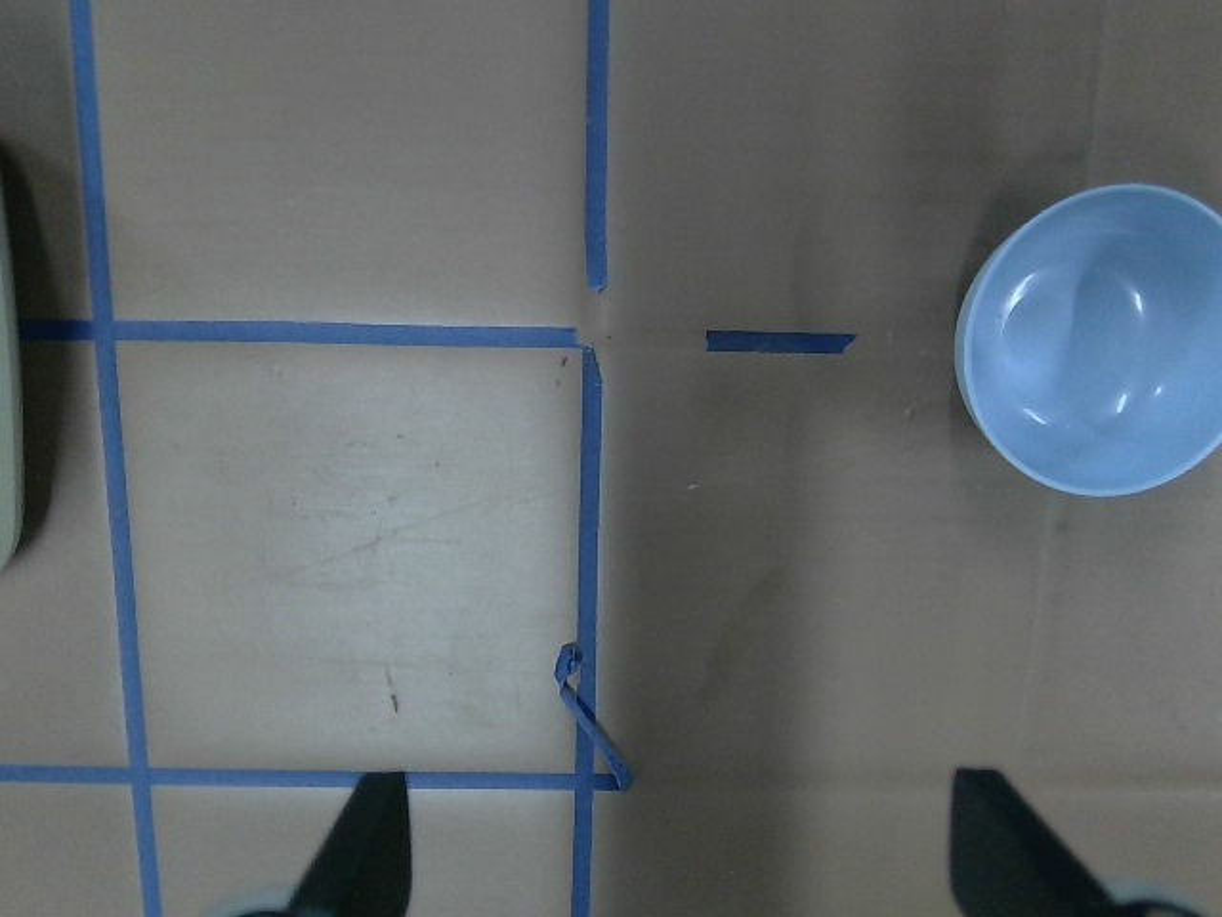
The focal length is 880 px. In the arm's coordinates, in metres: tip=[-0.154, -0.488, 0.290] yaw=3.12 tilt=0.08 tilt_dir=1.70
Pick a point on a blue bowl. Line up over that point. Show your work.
Blue bowl: pixel (1091, 339)
Spot straight below the gripper: (634, 469)
Error right in the image ~ 0.227 m
Error up in the image ~ 0.065 m
Image right, in the arm's axes = (cos(yaw), sin(yaw)) = (cos(3.12), sin(3.12)) = (-1.000, 0.022)
Image up, in the arm's axes = (-sin(yaw), cos(yaw)) = (-0.022, -1.000)
Move = error right * image right + error up * image up = 0.227 * (-1.000, 0.022) + 0.065 * (-0.022, -1.000) = (-0.228, -0.060) m
New position = tip + move = (-0.154, -0.488) + (-0.228, -0.060) = (-0.382, -0.548) m
Distance to move = sqrt((-0.228)**2 + (-0.060)**2) = 0.236 m
Lined up already (within 0.02 m)? 0.236 >= 0.02, so no
